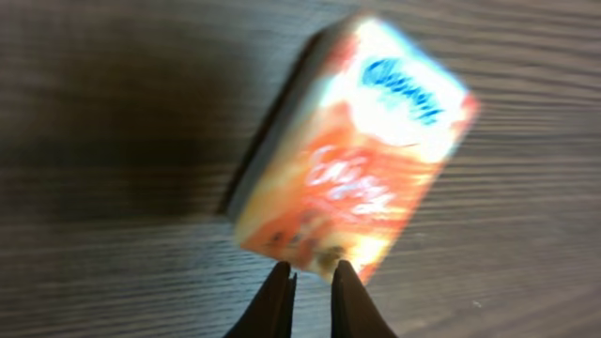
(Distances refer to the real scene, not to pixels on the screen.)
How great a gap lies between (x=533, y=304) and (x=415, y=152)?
0.478ft

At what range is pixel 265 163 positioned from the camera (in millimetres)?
95

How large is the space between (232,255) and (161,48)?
0.076 meters

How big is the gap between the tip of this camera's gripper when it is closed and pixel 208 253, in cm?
3.9

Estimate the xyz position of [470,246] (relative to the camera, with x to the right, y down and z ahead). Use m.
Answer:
(0.081, 0.037, 0.145)

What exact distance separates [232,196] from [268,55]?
0.051 meters

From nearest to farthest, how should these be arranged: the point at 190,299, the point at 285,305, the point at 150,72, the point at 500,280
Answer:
the point at 285,305 < the point at 150,72 < the point at 190,299 < the point at 500,280

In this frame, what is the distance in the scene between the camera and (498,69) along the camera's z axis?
12.3cm

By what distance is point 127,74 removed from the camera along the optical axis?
9.3 cm

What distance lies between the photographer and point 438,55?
11.5cm

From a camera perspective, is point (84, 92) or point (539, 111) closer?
point (84, 92)

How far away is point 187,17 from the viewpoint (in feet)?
0.304

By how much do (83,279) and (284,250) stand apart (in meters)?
0.074

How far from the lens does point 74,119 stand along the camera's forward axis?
0.304 ft

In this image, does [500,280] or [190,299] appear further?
[500,280]

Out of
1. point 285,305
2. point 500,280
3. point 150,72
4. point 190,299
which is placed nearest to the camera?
point 285,305

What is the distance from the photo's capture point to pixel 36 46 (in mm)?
86

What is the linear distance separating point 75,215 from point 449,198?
0.145 m

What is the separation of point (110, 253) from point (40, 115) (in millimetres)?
49

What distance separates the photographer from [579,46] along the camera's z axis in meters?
0.129

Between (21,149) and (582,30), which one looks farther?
(582,30)

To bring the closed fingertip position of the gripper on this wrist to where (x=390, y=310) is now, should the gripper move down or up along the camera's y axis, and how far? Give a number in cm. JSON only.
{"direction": "down", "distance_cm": 3.3}

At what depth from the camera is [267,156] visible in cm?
9.7

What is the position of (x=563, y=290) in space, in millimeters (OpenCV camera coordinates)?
(149, 68, 171)

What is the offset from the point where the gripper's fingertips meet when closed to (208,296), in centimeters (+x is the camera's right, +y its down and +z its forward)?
(-3.5, 1.6, 2.4)

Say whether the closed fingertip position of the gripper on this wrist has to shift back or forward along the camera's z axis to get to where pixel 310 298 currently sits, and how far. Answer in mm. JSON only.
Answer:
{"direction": "forward", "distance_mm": 36}

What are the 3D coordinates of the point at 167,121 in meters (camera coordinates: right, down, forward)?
(-0.044, -0.016, 0.099)
